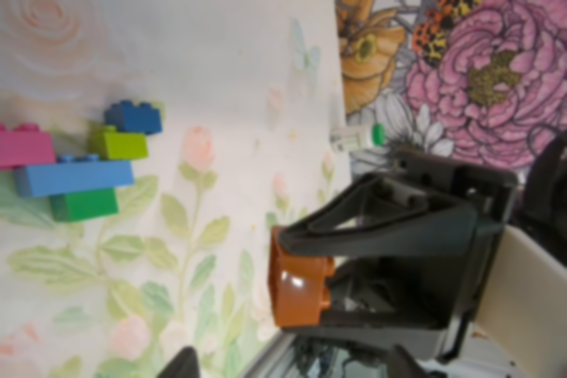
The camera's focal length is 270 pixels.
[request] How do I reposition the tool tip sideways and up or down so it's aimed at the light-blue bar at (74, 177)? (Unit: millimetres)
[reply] Slide 153 millimetres left and 20 millimetres up.
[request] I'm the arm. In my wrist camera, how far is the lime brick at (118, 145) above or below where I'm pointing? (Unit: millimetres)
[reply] I'd say 32 millimetres up.
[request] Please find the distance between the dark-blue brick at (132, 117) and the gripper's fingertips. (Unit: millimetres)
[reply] Something like 222 millimetres.
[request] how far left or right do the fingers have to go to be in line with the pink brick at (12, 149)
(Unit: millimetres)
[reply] Something like 170 millimetres left.
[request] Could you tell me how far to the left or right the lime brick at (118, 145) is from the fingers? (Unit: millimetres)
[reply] Something like 139 millimetres left.
